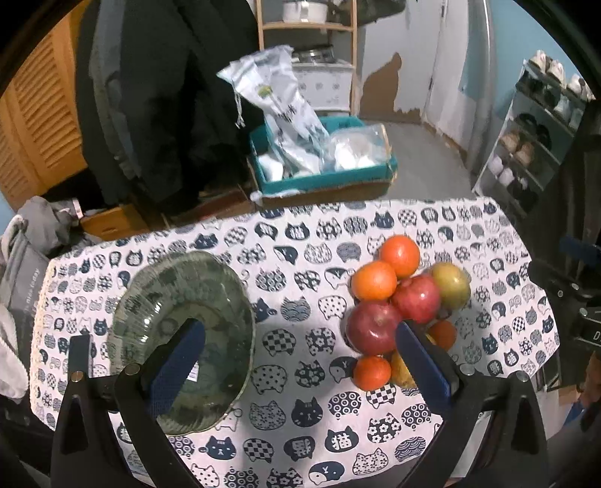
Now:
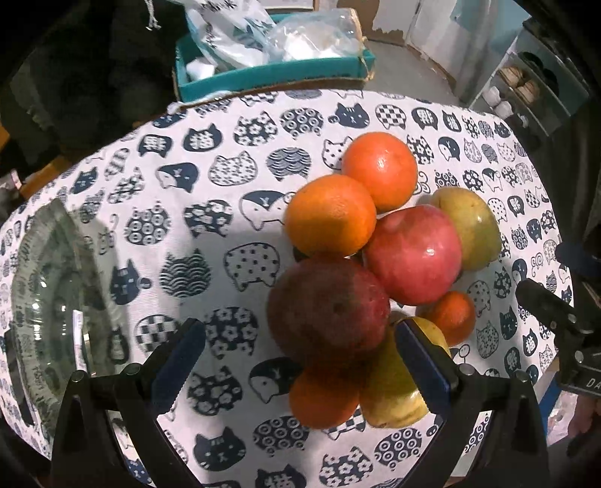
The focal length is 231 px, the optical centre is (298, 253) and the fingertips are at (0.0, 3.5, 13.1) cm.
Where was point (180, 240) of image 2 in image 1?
[292, 291]
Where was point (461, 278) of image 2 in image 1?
[451, 315]
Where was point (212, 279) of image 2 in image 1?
[311, 313]
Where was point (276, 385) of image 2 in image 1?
[344, 371]
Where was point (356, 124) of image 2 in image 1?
[386, 226]
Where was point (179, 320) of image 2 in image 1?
[292, 333]
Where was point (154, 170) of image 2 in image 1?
[272, 248]
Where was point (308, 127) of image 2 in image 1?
[359, 229]
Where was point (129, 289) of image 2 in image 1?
[259, 315]
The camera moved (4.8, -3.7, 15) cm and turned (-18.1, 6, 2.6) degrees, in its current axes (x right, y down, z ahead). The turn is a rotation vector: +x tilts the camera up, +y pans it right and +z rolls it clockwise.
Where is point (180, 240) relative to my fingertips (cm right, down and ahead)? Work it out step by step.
In image 1: (292, 291)
Lens distortion: too large to triangulate
Depth by eye ≈ 15.7 cm
Right of the camera ≈ -8.9 cm
Down from the camera ≈ -0.9 cm
Offset = (right, down, depth) − fingertips = (-8.9, -0.9, 15.7) − (0.0, 3.5, 13.1) = (-8.9, -4.4, 2.6) cm
If I closed now, would that point be between the fingertips? no
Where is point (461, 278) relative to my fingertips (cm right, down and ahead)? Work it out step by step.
In image 1: (451, 315)
Lens distortion: too large to triangulate
Depth by eye ≈ 18.7 cm
Right of the camera ≈ 16.1 cm
Down from the camera ≈ 2.5 cm
Offset = (right, down, depth) − fingertips = (16.1, 2.5, 18.7) − (0.0, 3.5, 13.1) = (16.1, -1.0, 5.6) cm
If I closed now, would that point be between the fingertips? no
